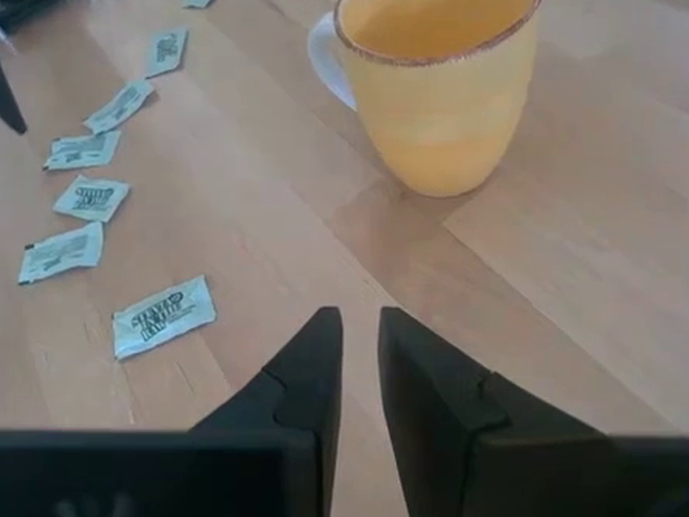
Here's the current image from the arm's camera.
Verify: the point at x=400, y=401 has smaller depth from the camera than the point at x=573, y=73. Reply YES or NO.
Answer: YES.
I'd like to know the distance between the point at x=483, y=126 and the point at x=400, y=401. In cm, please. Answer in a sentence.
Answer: The distance from the point at x=483, y=126 to the point at x=400, y=401 is 17.6 cm.
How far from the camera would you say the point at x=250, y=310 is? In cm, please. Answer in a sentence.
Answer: The point at x=250, y=310 lies at roughly 27.3 cm from the camera.
